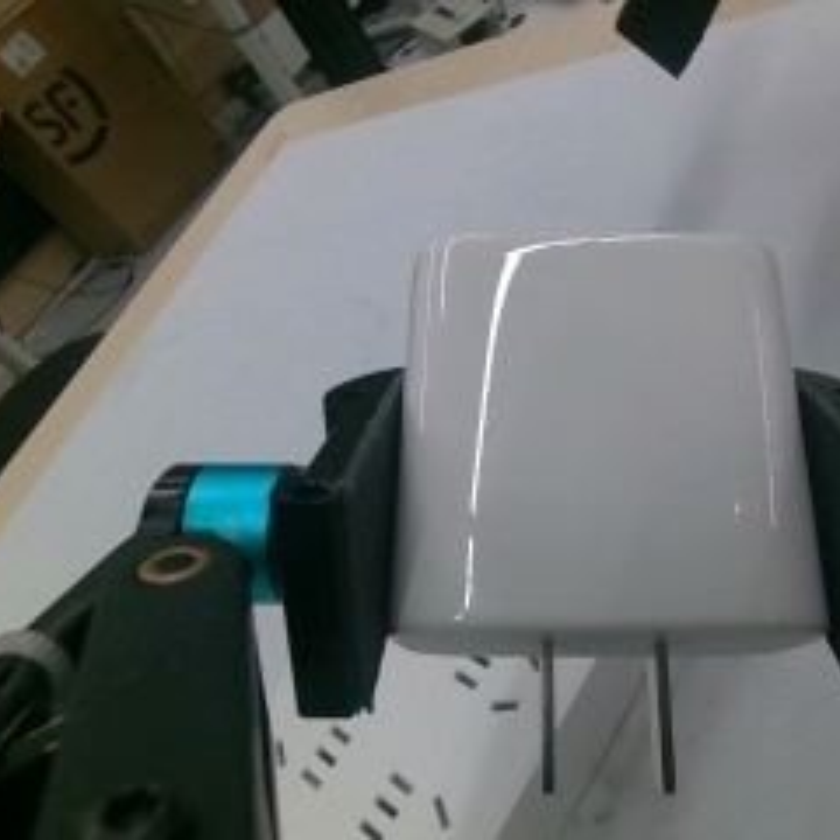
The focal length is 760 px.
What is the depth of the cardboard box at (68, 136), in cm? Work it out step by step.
Physical size ≈ 54.9 cm
Edges: (21, 185), (149, 56)
Size in the image = √((149 - 21)² + (185 - 56)²) = 182 px
Depth = focal length · physical size / size in the image = 760 · 54.9 / 182 = 229.3 cm
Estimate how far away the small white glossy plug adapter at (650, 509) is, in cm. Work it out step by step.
Physical size ≈ 4.6 cm
Edges: (401, 514), (811, 507)
Size in the image = √((811 - 401)² + (514 - 507)²) = 410 px
Depth = focal length · physical size / size in the image = 760 · 4.6 / 410 = 8.5 cm
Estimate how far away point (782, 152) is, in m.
0.330
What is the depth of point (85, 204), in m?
2.249
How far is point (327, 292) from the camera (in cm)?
41.3
